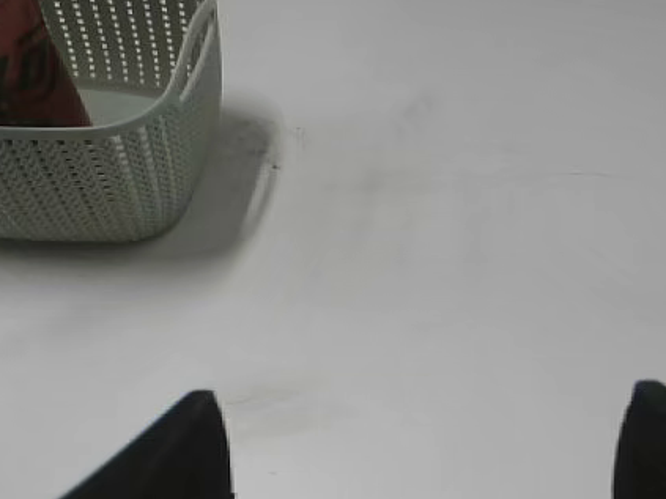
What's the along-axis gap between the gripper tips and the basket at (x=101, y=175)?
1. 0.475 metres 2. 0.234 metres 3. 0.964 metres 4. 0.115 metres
2
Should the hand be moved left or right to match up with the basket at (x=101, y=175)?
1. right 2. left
2
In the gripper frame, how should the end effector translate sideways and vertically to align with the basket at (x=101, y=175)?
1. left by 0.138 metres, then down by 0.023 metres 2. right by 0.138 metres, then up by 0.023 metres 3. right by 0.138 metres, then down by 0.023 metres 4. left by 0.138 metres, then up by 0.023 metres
1
